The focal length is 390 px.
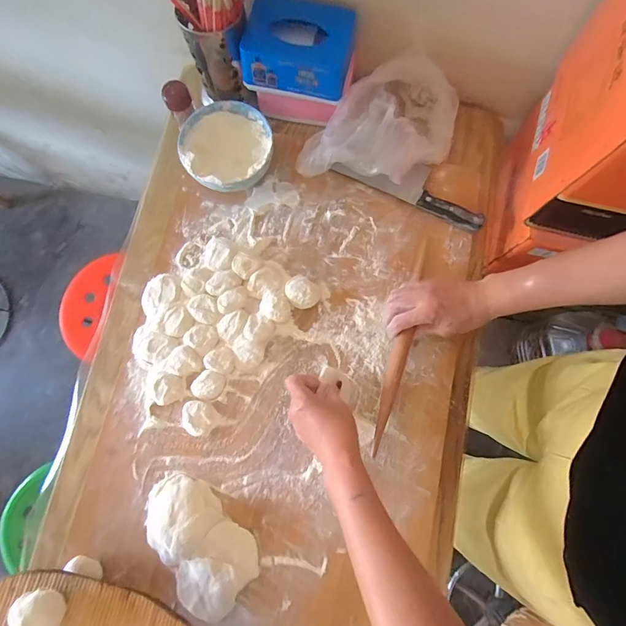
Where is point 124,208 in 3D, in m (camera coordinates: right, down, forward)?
(-0.748, -0.413, 1.564)

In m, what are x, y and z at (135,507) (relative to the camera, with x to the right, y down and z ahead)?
(-0.257, 0.282, 0.570)

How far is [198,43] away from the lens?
0.597 meters

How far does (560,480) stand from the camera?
0.419 metres

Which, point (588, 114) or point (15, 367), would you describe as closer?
point (588, 114)

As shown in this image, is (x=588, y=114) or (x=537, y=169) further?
(x=537, y=169)

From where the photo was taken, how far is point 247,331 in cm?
59.9

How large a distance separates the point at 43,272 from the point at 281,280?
129.6cm

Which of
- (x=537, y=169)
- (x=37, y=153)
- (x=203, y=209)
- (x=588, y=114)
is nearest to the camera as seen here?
(x=588, y=114)

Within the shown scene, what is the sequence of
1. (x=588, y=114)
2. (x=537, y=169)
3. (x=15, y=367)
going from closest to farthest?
(x=588, y=114), (x=537, y=169), (x=15, y=367)

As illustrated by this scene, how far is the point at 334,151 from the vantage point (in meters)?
0.594

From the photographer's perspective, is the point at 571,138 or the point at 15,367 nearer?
the point at 571,138

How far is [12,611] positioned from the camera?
1.356ft

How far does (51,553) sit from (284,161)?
68.6cm

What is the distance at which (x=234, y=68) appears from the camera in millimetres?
640

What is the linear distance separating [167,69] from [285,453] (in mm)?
789

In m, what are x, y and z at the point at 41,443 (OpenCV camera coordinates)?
(-0.882, 0.423, 1.278)

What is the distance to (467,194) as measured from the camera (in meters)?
0.649

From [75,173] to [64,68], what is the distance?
0.524 m

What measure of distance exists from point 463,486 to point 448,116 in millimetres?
641

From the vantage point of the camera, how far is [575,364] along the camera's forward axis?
55.1cm

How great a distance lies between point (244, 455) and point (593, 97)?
0.637 metres

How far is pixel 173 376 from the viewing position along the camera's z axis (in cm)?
58.9
